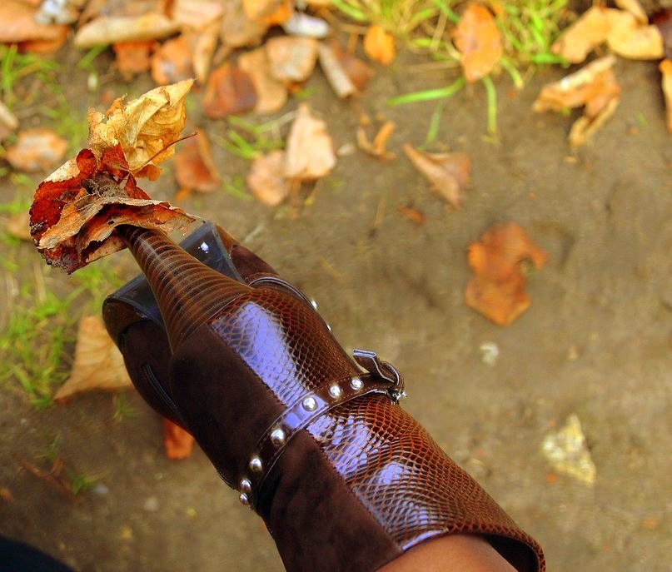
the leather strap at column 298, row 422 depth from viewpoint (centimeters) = 51.4
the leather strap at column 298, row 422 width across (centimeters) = 1.3
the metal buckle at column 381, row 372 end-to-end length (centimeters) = 3.8
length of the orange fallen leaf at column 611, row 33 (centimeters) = 7.3
